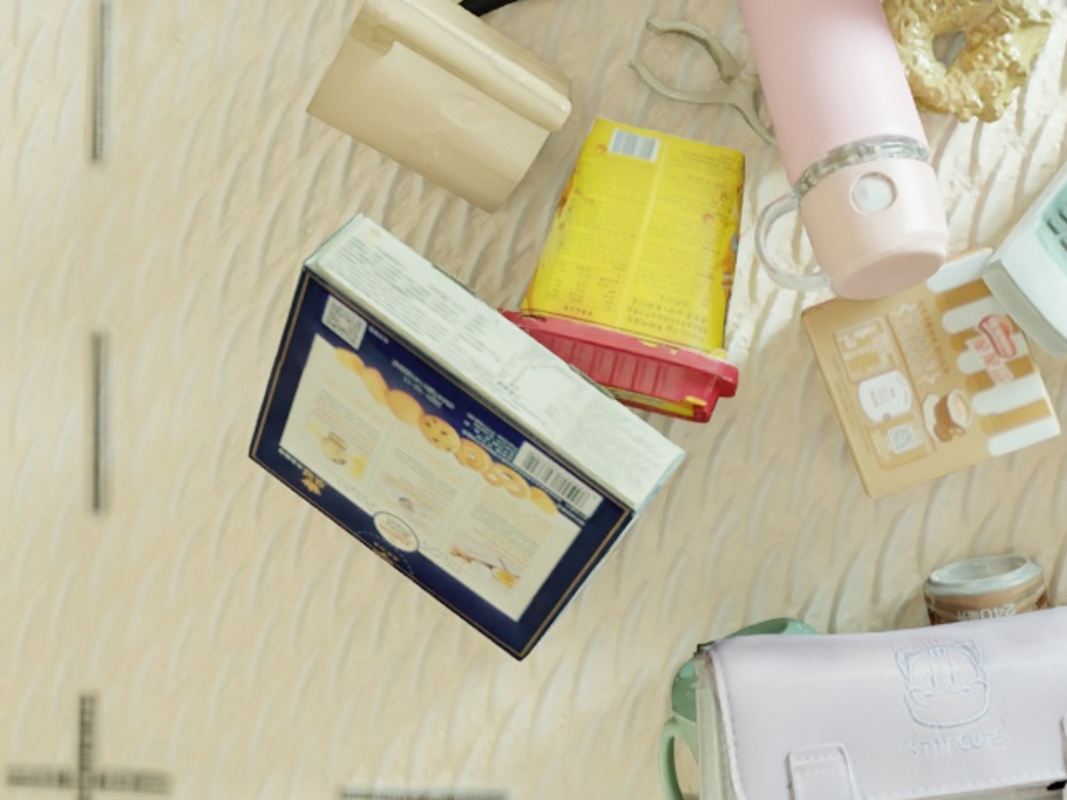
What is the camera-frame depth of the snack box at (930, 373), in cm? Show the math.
Opposite edges: (837, 417), (1032, 346)
Real size parallel to the image plane ~ 10.0 cm
Apparent size = sqrt((1032 - 837)**2 + (417 - 346)**2) = 208 px
Focal length ~ 1520 px
Distance = focal length * real size / apparent size = 1520 * 10.0 / 208 = 73.1 cm
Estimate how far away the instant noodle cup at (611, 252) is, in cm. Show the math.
Opposite edges: (625, 125), (627, 405)
Real size parallel to the image plane ~ 13.6 cm
Apparent size = sqrt((627 - 625)**2 + (405 - 125)**2) = 280 px
Distance = focal length * real size / apparent size = 1520 * 13.6 / 280 = 73.8 cm
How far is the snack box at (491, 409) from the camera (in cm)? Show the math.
Opposite edges: (300, 271), (632, 524)
Real size parallel to the image plane ~ 19.8 cm
Apparent size = sqrt((632 - 300)**2 + (524 - 271)**2) = 417 px
Distance = focal length * real size / apparent size = 1520 * 19.8 / 417 = 72.2 cm
